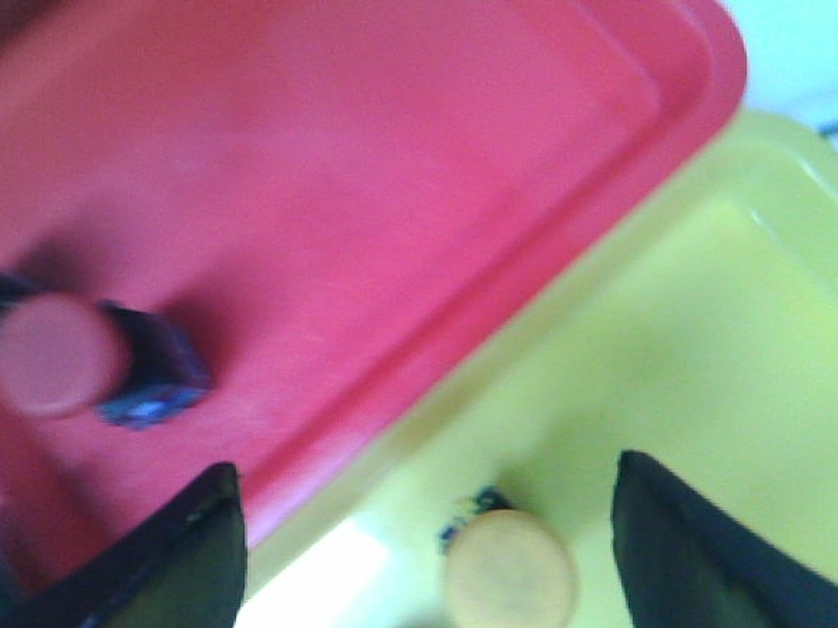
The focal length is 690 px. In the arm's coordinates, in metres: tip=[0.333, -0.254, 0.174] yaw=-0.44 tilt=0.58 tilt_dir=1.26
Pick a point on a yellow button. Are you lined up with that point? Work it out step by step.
Yellow button: pixel (509, 568)
Spot straight below the gripper: (472, 489)
Error right in the picture ≈ 0.013 m
Error up in the picture ≈ -0.020 m
Picture right, in the arm's axes = (cos(yaw), sin(yaw)) = (cos(-0.44), sin(-0.44)) = (0.905, -0.426)
Picture up, in the arm's axes = (-sin(yaw), cos(yaw)) = (0.426, 0.905)
Move = error right × picture right + error up × picture up = 0.013 × (0.905, -0.426) + (-0.020) × (0.426, 0.905) = (0.003, -0.024) m
Goal = tip + move = (0.333, -0.254) + (0.003, -0.024) = (0.336, -0.278) m
Length of the move = √(0.003² + (-0.024)²) = 0.024 m
Lined up (within 0.02 m)? 0.024 ≥ 0.02, so no
